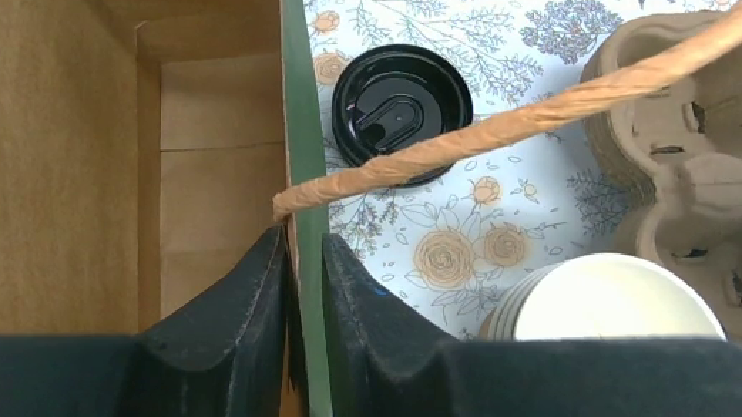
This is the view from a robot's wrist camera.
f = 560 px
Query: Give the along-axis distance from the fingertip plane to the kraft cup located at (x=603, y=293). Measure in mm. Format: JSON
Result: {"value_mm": 34}
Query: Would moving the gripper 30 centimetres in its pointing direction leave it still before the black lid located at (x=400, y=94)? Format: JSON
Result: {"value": false}
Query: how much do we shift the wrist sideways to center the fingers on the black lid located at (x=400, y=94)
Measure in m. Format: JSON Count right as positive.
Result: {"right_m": 0.061}
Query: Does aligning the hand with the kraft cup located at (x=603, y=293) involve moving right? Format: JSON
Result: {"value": true}
